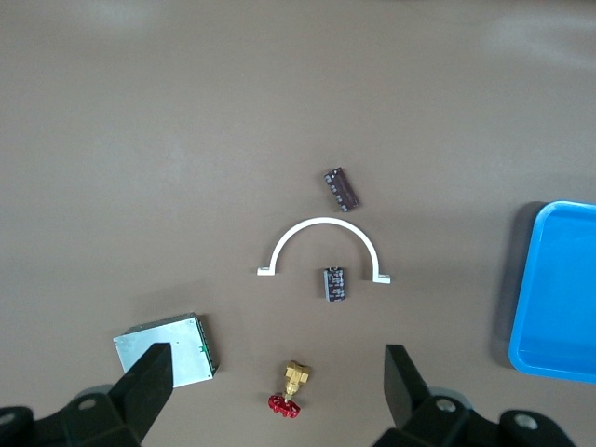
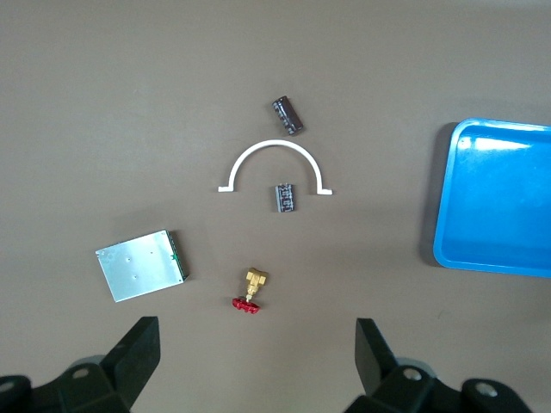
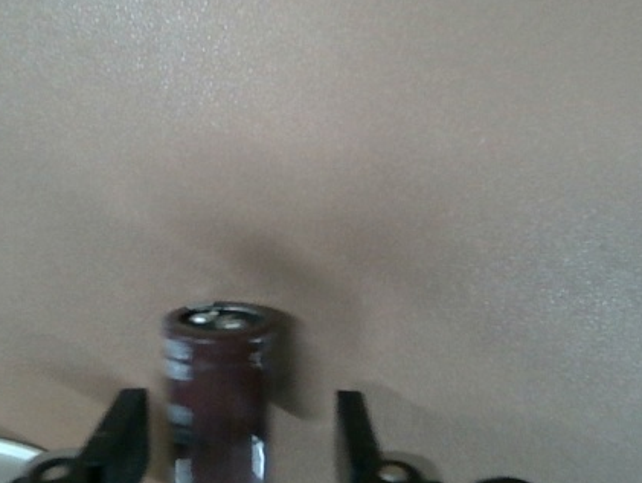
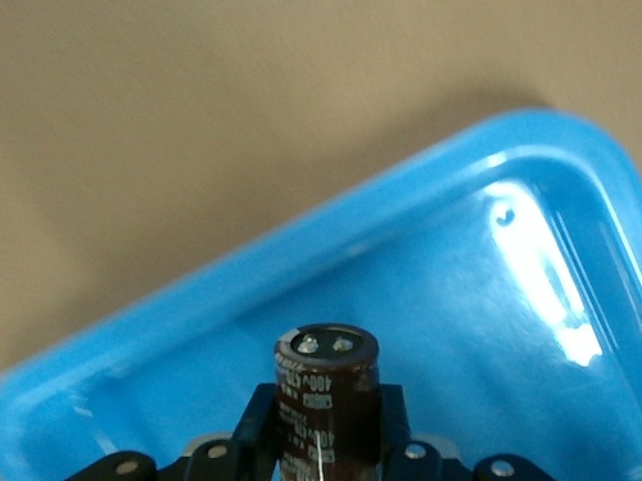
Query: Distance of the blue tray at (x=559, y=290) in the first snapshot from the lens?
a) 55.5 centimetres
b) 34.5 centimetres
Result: a) 55.5 centimetres
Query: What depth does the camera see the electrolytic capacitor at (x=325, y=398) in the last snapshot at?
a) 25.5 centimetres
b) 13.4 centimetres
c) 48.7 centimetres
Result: b) 13.4 centimetres
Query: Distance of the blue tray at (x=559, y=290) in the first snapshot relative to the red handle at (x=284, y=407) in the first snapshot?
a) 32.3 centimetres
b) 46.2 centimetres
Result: b) 46.2 centimetres
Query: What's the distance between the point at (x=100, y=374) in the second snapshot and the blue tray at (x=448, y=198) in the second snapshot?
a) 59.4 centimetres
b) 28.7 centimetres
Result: a) 59.4 centimetres
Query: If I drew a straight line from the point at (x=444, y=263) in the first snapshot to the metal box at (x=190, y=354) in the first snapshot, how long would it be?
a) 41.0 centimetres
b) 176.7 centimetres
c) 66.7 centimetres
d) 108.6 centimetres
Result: a) 41.0 centimetres
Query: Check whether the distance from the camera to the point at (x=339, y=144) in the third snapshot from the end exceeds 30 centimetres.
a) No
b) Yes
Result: b) Yes
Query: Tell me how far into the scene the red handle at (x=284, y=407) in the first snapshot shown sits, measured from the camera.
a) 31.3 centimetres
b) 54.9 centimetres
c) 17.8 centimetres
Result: b) 54.9 centimetres
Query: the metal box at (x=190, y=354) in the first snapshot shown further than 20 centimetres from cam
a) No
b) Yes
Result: b) Yes
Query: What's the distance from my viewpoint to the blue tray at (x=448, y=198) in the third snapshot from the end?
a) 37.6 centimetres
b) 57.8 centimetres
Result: b) 57.8 centimetres
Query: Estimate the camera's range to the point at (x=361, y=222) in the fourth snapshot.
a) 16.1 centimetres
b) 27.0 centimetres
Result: a) 16.1 centimetres
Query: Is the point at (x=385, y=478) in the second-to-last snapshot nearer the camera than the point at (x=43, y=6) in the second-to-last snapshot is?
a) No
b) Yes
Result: b) Yes
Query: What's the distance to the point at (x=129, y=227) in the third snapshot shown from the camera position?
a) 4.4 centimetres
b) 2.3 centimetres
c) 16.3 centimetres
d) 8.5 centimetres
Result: c) 16.3 centimetres
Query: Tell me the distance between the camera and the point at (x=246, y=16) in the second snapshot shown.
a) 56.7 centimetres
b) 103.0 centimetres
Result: a) 56.7 centimetres
